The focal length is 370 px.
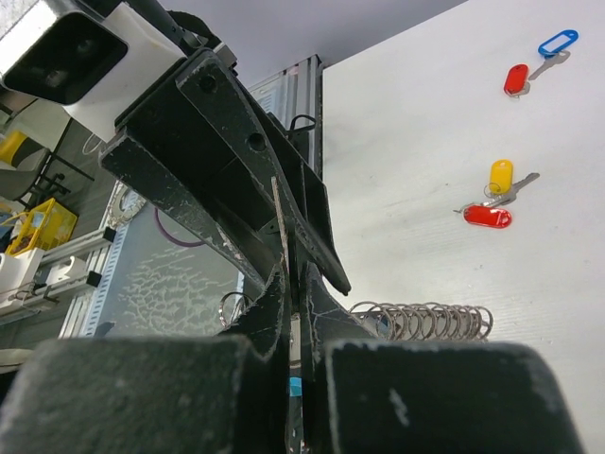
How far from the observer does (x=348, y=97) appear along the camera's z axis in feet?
2.085

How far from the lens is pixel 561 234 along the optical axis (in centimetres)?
36.4

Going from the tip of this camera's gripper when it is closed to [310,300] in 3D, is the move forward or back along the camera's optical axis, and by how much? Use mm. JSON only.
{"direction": "back", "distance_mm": 48}

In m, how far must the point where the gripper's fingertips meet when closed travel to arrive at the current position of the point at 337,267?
0.033

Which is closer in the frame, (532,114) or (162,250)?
(532,114)

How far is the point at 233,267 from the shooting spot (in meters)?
0.577

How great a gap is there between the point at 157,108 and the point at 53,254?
3.001 feet

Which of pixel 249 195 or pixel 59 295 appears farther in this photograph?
pixel 59 295

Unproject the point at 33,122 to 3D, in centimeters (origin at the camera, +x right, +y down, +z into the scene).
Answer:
(-328.2, -129.1, 445.9)

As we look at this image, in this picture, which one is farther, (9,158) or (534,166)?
(9,158)

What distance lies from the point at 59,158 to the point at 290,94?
3268 mm

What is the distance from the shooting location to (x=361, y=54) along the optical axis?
0.677 metres

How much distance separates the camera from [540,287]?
352 mm

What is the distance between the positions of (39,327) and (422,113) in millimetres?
2827

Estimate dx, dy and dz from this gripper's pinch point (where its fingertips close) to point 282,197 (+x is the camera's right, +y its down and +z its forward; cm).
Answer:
(-0.8, -3.1, 2.2)

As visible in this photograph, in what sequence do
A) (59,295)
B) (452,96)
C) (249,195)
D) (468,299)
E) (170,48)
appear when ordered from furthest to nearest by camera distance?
(59,295)
(452,96)
(468,299)
(249,195)
(170,48)

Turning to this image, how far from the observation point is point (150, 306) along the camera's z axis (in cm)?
63.4

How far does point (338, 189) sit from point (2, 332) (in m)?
3.230

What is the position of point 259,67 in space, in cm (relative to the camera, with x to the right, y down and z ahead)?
(-9.2, -34.4, 78.7)

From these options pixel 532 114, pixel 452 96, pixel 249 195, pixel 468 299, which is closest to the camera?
pixel 249 195

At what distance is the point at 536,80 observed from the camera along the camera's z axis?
18.12 inches

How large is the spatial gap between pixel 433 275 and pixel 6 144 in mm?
4751

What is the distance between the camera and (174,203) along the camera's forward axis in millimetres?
174

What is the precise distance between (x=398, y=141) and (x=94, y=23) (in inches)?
17.78

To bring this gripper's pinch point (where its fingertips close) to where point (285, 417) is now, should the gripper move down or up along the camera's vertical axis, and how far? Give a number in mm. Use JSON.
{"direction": "down", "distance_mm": 17}

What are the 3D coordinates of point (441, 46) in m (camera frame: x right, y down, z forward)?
(0.219, -0.285, 0.575)

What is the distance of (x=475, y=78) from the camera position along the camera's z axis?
1.680ft
